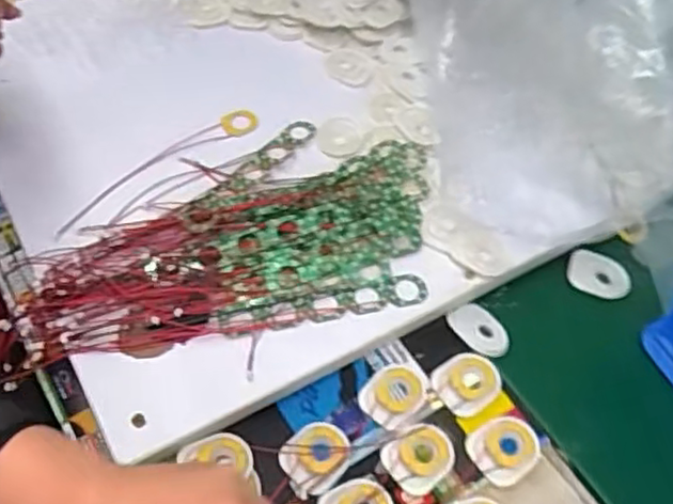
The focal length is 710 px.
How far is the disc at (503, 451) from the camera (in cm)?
59.5
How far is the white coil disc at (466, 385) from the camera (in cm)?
62.1
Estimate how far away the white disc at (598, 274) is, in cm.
70.6
